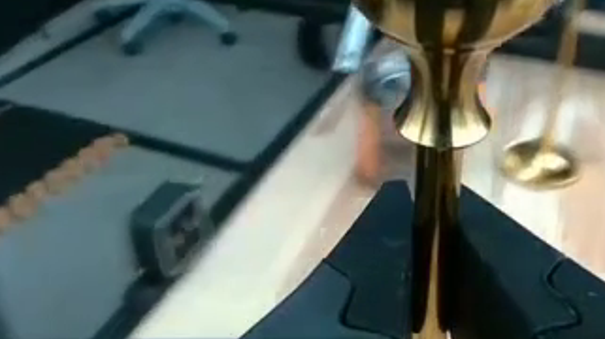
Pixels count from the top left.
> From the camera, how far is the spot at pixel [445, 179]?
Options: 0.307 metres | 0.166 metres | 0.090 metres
0.090 metres
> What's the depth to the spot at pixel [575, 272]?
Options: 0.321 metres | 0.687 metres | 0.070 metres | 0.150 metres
0.070 metres
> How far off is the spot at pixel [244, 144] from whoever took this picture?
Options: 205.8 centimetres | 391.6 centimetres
205.8 centimetres
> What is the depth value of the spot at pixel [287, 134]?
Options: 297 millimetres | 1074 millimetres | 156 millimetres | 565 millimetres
565 millimetres
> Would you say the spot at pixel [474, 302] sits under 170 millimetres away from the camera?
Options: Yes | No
Yes
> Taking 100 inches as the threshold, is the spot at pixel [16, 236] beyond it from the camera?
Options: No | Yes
No
